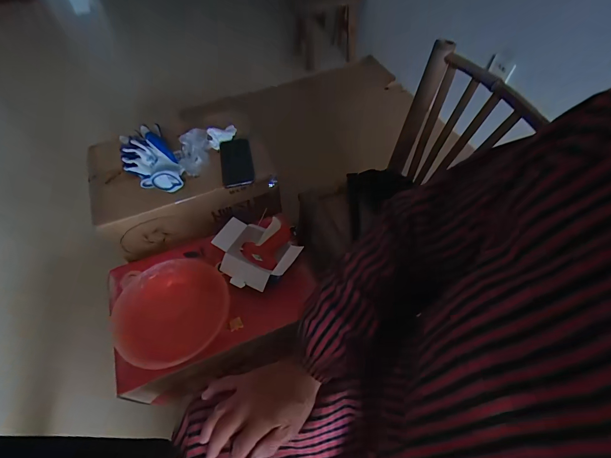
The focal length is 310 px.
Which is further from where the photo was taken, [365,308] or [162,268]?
[162,268]

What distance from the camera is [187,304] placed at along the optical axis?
0.680 m

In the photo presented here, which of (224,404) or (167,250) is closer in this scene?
(224,404)

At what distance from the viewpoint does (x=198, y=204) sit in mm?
741

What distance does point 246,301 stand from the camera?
70.1cm

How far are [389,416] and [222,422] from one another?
205 mm

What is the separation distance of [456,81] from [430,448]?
691mm

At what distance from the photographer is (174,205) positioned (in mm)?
717

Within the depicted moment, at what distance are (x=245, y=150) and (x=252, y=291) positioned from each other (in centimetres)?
36.9

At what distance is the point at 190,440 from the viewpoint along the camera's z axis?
38.8 centimetres

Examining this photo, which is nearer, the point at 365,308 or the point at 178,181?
the point at 365,308

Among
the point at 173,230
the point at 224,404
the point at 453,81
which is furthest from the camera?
the point at 173,230

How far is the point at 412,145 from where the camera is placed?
2.622 ft

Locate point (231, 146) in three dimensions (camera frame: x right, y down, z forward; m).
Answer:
(-0.193, -0.214, 0.805)

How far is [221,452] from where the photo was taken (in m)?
0.380

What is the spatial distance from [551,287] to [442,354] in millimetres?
151

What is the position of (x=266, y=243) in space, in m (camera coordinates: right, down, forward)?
(-0.094, 0.035, 0.752)

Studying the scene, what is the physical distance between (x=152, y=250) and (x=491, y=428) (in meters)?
0.770

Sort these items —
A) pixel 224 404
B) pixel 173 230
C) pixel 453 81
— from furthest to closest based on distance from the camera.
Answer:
pixel 173 230 > pixel 453 81 > pixel 224 404

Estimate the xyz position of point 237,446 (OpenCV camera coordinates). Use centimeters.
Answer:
(-7.8, 25.0, 36.1)

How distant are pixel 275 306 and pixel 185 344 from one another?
20.4cm

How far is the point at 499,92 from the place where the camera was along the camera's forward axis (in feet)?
1.984

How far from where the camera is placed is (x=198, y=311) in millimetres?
681
